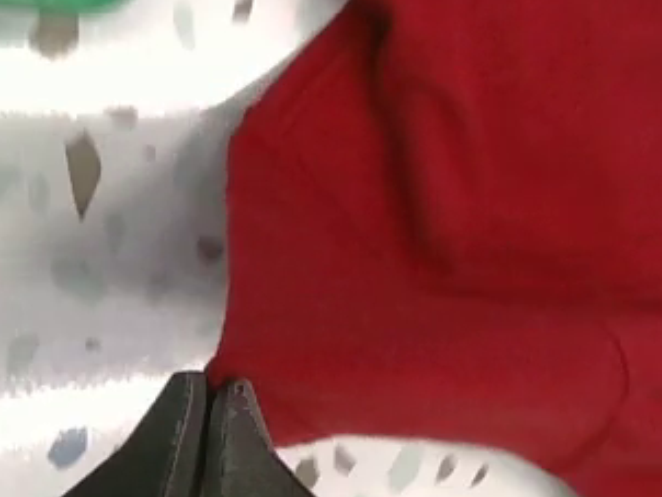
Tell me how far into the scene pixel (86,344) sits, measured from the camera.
Depth: 278 mm.
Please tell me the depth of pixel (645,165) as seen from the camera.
Pixel (645,165) sits about 412 mm away.
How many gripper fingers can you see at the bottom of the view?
I can see two gripper fingers.
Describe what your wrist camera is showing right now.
A piece of red fabric with soft folds lies across a white surface speckled with grey, brown and bluish chips. Dark gripper fingers reach in from the bottom edge and meet the fabric at its lower left corner. A bit of something green is visible in the top left corner, and bright bands of light fall across the surface.
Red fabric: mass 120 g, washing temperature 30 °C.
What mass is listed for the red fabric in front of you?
120 g
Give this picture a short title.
Gripper at the Edge of Red Fabric
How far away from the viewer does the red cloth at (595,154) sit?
It's 391 mm away.
